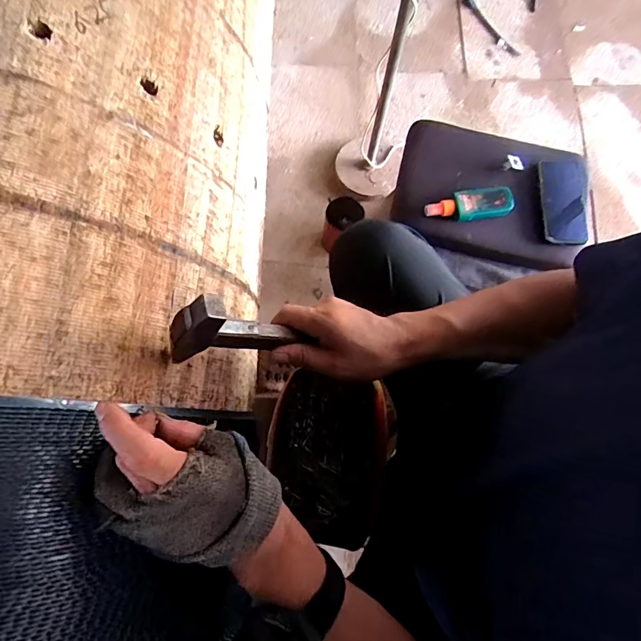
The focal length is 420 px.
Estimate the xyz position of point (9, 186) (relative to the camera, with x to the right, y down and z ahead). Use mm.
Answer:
(-228, -99, 310)

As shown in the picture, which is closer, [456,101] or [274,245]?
[274,245]

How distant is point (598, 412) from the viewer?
1.523 feet

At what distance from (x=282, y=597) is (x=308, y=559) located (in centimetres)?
2.9

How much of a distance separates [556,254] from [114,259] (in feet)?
2.339

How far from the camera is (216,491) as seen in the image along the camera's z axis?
10.56 inches

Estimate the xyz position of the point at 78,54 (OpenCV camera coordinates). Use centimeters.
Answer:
(-20.5, -22.5, 35.6)

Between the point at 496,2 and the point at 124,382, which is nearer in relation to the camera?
the point at 124,382

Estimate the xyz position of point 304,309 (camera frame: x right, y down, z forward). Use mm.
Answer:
(-15, -10, 391)

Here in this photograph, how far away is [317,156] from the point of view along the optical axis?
108.1 cm

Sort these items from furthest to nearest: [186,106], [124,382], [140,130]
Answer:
1. [186,106]
2. [140,130]
3. [124,382]

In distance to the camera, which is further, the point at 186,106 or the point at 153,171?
the point at 186,106

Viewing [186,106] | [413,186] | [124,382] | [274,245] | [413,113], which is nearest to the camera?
[124,382]

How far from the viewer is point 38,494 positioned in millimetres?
283

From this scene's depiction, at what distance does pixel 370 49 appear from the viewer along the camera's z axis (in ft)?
3.938

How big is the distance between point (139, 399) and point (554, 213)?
2.482 feet

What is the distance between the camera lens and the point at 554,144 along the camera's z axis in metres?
1.155

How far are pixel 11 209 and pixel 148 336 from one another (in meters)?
0.134

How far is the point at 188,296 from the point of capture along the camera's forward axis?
40.0cm

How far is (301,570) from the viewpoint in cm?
30.5

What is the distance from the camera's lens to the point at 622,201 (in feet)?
3.587

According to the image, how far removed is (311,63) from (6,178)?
3.499ft

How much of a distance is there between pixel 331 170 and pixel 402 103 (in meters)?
0.294
